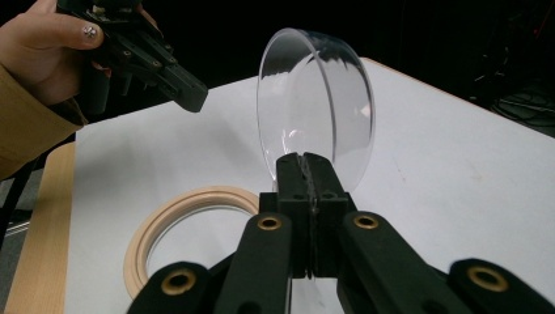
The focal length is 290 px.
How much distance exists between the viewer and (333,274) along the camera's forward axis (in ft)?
0.26

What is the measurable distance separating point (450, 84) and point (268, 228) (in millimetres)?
1518

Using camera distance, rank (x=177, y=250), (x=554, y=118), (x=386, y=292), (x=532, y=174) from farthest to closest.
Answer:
(x=554, y=118), (x=532, y=174), (x=177, y=250), (x=386, y=292)

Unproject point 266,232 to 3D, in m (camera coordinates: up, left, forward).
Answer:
(-0.018, 0.003, 0.067)

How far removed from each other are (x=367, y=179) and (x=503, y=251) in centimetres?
12.2

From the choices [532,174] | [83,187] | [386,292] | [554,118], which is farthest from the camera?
[554,118]

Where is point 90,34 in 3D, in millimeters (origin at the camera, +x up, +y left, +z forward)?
(96, 146, 222)

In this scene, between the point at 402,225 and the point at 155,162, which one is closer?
the point at 402,225

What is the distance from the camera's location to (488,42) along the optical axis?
1.16m

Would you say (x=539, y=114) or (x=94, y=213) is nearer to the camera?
(x=94, y=213)

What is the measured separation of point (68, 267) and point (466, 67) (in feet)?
4.94

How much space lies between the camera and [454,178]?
285 millimetres

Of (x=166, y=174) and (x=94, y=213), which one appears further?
(x=166, y=174)

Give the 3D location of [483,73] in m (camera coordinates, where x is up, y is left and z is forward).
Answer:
(0.375, -0.935, 1.277)

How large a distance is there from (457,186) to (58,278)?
372 mm

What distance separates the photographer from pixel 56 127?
0.28 meters

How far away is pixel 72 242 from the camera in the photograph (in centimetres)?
26.1

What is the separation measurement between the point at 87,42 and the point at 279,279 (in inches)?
10.06

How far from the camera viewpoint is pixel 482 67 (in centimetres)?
124.7

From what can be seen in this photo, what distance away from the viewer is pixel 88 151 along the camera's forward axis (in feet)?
1.21

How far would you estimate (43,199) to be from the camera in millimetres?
316

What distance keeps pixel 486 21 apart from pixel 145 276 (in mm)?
1469

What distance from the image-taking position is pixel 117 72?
252 millimetres
